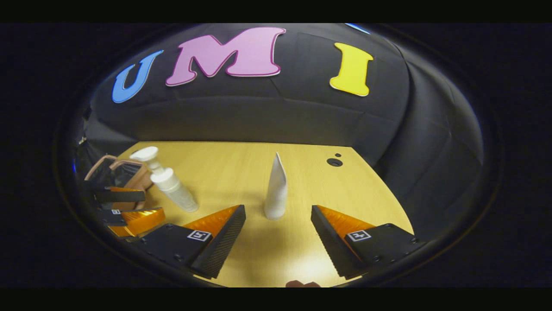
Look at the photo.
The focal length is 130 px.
Query: I wonder if the surface at (344, 220) is further away from the camera than the surface at (337, 108). Write 1 for yes and 0 for no.
Result: 0
Query: Depth to the surface at (358, 126), please. Roughly is fine. Tell me briefly.
Result: 42 cm from the camera.
Query: camera to the surface at (352, 120) distance pls
Roughly is fine. Tell me briefly.
Result: 40 cm, roughly.
Query: From the camera's point of view, is the surface at (227, 103) or the surface at (309, 153) farther away? Answer in a sentence.
Result: The surface at (309, 153), it's more distant.
Query: How far away does the surface at (239, 194) sit from the point where this was shot? Roughly is fine. Answer in a sentence.
Result: It's 28 cm away.
